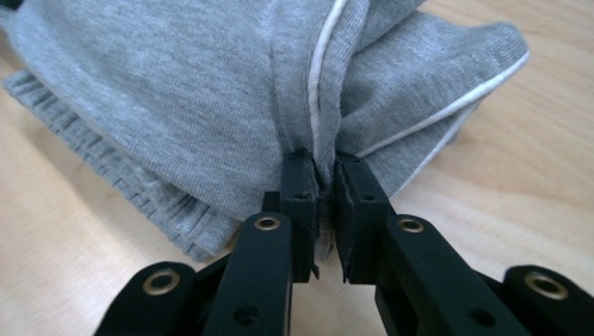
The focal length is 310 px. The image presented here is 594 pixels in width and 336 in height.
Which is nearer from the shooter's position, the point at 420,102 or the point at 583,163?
the point at 420,102

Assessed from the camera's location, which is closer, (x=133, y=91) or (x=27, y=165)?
(x=133, y=91)

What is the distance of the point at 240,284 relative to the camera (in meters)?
0.053

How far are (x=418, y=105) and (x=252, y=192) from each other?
59mm

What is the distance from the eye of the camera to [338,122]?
0.095 m

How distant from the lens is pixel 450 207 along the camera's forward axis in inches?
5.08

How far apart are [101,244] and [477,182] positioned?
0.158 meters

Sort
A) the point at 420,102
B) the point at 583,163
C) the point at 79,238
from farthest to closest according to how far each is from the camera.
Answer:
the point at 583,163, the point at 79,238, the point at 420,102

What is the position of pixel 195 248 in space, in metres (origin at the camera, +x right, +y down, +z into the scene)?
(-0.032, 0.025, 0.095)

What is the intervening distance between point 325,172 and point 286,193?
23mm

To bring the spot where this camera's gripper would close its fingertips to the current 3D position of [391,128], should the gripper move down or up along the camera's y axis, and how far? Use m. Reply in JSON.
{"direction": "up", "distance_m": 0.019}

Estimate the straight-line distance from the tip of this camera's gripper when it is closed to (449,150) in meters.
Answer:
0.071

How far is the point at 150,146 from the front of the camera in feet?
0.303

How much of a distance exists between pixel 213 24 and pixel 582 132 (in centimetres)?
17.9

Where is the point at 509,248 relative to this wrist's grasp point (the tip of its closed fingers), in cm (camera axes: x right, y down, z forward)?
(7.7, 2.6, 0.9)

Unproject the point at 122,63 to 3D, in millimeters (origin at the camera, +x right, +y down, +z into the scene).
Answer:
(-60, -36, 104)

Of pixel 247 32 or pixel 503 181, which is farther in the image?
pixel 503 181

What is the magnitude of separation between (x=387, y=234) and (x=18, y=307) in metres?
0.128

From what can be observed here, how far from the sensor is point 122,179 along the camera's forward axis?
10.2cm

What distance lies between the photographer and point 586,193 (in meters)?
0.134

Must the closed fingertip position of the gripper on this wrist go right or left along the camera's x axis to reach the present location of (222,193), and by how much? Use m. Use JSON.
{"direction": "left", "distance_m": 0.032}

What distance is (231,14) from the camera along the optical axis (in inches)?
3.93

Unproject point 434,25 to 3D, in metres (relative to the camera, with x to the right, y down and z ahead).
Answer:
(0.052, -0.054, 0.114)

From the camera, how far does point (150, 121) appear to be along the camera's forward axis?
96mm

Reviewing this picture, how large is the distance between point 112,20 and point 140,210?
6.7 cm

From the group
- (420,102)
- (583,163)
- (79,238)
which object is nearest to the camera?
(420,102)

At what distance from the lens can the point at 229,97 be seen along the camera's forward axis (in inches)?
3.75
